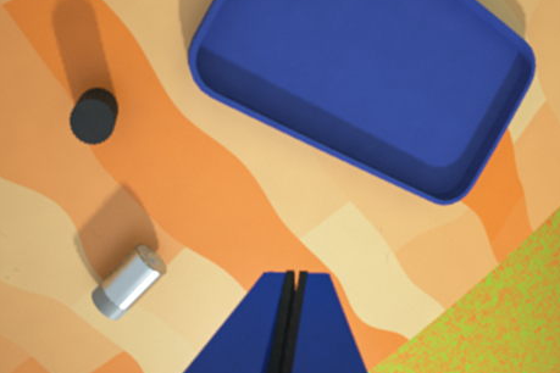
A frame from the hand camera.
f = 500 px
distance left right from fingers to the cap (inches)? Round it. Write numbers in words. five inches to the left
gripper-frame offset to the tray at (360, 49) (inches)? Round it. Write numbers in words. one inch to the right, one inch up, nine inches forward
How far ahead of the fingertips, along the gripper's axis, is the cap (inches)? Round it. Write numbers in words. six inches
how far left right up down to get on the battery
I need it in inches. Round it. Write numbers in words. five inches to the left, four inches down
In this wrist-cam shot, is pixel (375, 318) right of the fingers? yes
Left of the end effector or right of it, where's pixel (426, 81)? right
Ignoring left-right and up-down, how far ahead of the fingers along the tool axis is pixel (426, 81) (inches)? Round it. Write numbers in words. ten inches
